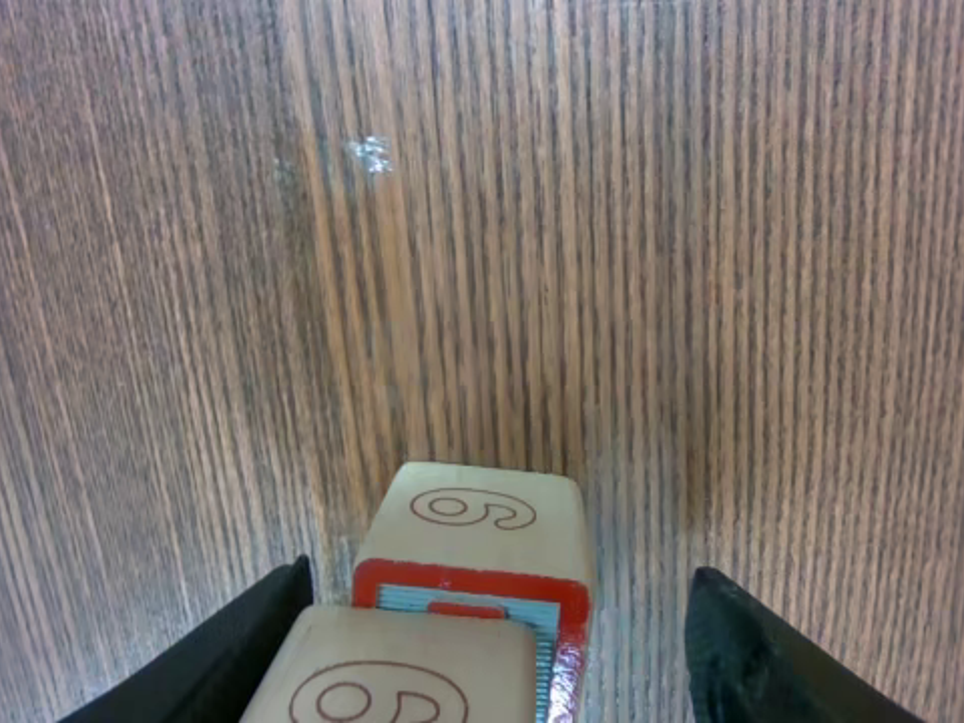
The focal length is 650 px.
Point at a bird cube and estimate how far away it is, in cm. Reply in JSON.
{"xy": [474, 549], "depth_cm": 8.2}
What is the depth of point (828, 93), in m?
0.090
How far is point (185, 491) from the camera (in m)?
0.110
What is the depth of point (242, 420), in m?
0.106
